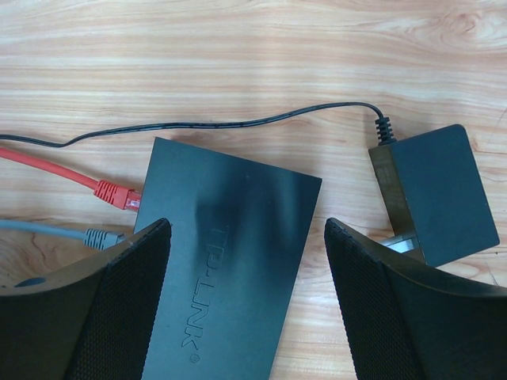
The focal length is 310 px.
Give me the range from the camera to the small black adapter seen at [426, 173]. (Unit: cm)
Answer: 16.2
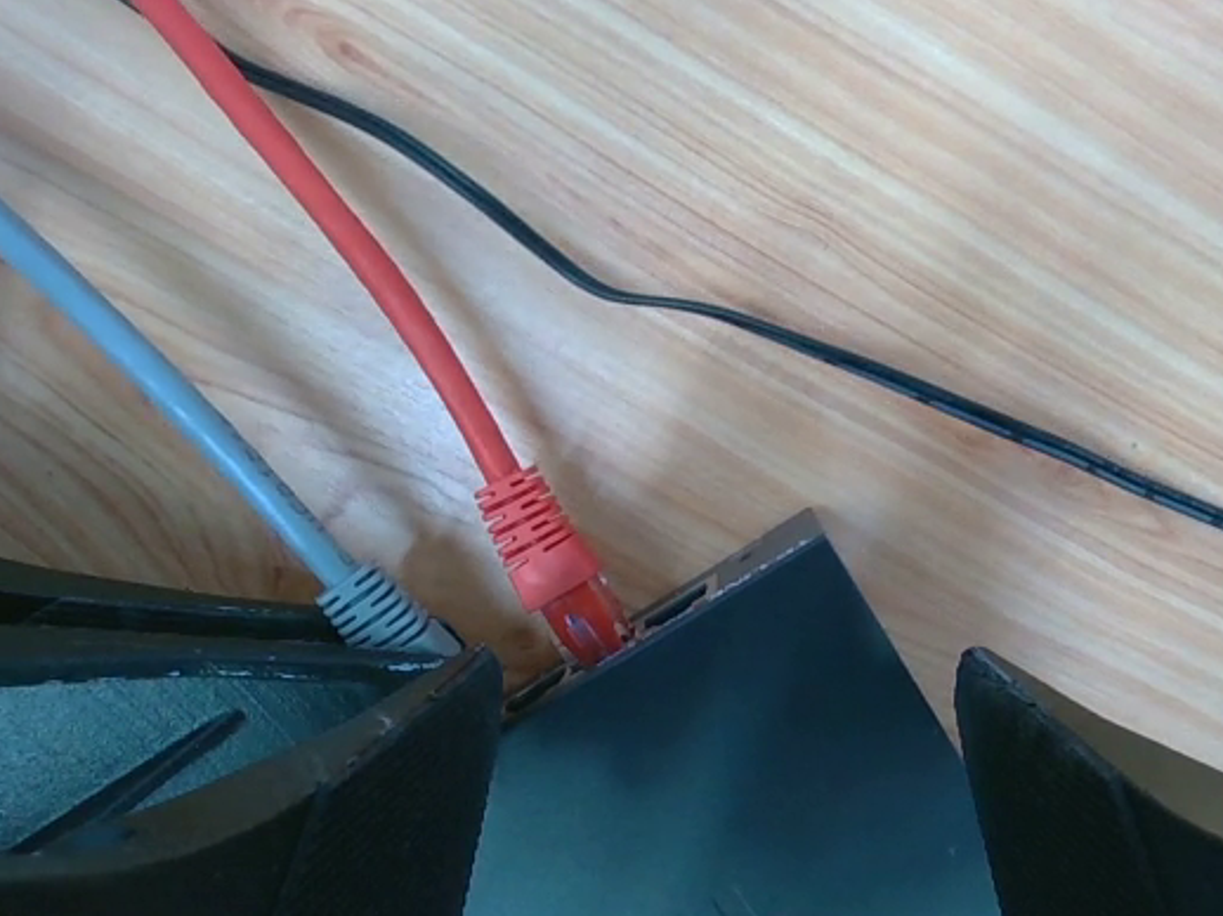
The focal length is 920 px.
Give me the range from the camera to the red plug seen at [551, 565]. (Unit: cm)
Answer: 14.8
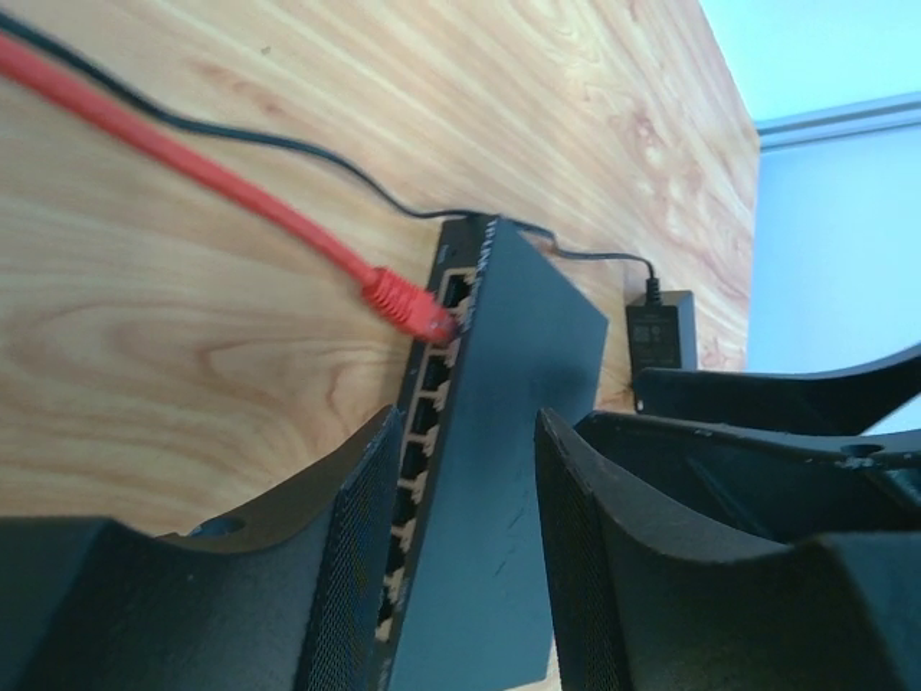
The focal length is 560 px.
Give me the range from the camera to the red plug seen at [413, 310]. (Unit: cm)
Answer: 17.1
